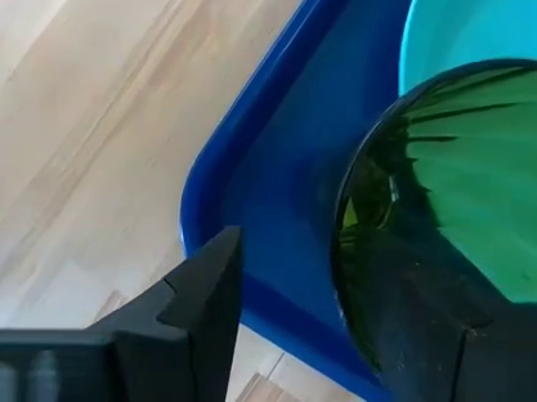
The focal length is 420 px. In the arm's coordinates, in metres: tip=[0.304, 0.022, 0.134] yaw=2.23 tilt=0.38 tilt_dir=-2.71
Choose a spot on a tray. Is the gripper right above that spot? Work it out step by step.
Tray: at (320, 92)
Where the gripper would land: (262, 210)
Offset right in the image ≈ 0.036 m
Offset up in the image ≈ 0.074 m
Image right, in the arm's axes = (cos(yaw), sin(yaw)) = (cos(2.23), sin(2.23)) = (-0.612, 0.790)
Image up, in the arm's axes = (-sin(yaw), cos(yaw)) = (-0.790, -0.612)
Move = offset right × image right + offset up × image up = 0.036 × (-0.612, 0.790) + 0.074 × (-0.790, -0.612) = (-0.080, -0.017) m
Target = tip + move = (0.304, 0.022) + (-0.080, -0.017) = (0.224, 0.005) m
Length of the move = √((-0.080)² + (-0.017)²) = 0.082 m
Lined up (within 0.02 m)? 0.082 ≥ 0.02, so no
